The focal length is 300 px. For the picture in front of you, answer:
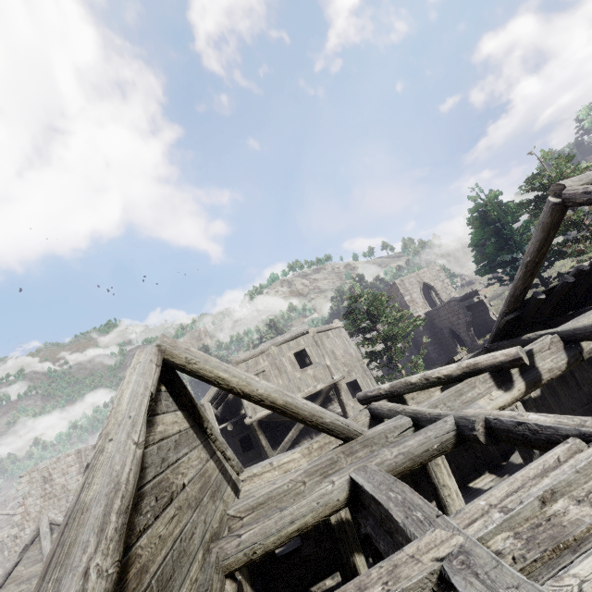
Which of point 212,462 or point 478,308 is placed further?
point 478,308

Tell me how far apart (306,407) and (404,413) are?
8.33 feet

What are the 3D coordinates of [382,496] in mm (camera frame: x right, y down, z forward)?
(1052, 2435, 3600)

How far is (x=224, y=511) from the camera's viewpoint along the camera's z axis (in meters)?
5.42

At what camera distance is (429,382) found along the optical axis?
26.1 ft

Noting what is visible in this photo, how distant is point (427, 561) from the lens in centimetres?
238

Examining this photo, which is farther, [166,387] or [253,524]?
[166,387]

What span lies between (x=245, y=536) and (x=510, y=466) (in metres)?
8.11

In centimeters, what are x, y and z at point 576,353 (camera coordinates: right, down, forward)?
(689, 142, 727)

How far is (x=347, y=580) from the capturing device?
5.43m

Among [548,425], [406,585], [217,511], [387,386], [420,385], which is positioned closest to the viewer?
[406,585]

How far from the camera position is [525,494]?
2586mm

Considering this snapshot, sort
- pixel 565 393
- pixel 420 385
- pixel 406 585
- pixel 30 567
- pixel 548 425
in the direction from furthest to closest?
pixel 30 567
pixel 565 393
pixel 420 385
pixel 548 425
pixel 406 585

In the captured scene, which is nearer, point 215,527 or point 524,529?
point 524,529

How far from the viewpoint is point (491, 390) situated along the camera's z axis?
6852 millimetres

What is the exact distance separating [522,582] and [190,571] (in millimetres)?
3313

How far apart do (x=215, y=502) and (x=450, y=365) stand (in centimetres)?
623

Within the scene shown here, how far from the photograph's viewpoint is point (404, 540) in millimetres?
2977

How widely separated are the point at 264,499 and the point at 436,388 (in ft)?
20.4

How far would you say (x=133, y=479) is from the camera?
2.52 meters

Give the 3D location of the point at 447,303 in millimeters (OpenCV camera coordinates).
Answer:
(14266, 742, 27922)

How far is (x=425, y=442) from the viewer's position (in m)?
4.74

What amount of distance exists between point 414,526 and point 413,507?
0.29 m
